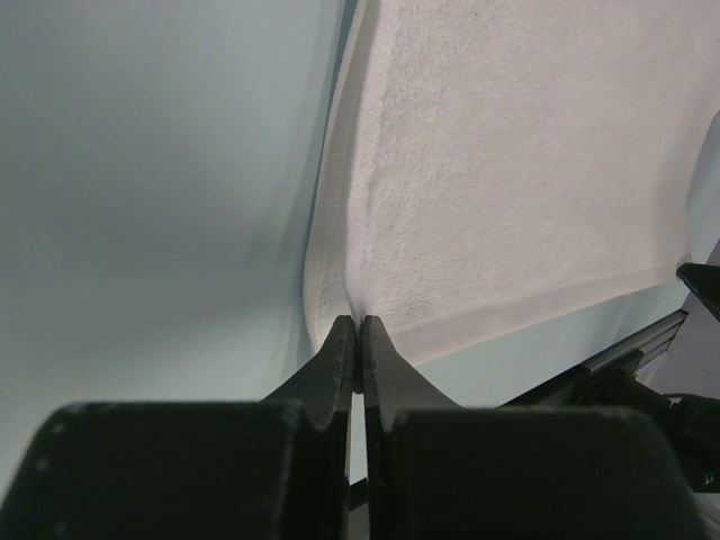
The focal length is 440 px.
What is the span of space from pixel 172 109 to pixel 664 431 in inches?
22.17

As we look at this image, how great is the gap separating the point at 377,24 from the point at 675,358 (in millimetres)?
843

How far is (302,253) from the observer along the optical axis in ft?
0.497

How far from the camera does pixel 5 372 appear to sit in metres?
0.108

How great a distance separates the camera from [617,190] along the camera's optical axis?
289mm

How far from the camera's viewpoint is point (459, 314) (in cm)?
22.6

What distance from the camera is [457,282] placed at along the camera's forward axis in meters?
0.214

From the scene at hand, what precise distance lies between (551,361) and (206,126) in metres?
0.359

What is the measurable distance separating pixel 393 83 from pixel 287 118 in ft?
0.130

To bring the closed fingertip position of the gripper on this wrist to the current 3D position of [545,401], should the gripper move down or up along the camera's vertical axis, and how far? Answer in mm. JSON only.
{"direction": "down", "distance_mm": 101}

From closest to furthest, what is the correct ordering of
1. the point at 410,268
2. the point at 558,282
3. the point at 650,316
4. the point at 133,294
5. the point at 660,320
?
the point at 133,294 → the point at 410,268 → the point at 558,282 → the point at 650,316 → the point at 660,320

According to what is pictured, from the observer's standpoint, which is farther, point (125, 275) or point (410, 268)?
point (410, 268)

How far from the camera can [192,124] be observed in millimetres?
110

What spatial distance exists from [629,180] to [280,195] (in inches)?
10.36

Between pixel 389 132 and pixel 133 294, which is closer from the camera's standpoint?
pixel 133 294

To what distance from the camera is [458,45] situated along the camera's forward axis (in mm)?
152

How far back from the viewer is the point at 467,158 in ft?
0.593

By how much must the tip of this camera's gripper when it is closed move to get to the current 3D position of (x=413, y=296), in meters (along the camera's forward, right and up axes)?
(0.046, 0.024, 0.007)

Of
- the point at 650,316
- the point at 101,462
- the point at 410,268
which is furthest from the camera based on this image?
the point at 650,316

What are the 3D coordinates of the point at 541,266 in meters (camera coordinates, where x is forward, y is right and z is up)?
(0.263, 0.107, 0.004)

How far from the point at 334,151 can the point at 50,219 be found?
79 millimetres

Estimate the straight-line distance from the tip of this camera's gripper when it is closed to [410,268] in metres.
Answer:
0.048

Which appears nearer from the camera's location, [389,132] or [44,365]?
[44,365]

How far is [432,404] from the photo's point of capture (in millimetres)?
79

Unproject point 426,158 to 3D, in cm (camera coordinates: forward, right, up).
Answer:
(16.6, 2.4, 4.4)

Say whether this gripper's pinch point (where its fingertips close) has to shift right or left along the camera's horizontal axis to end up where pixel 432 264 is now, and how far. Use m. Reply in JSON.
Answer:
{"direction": "right", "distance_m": 0.032}

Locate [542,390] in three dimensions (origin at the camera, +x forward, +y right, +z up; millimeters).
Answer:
(404, 165, -109)
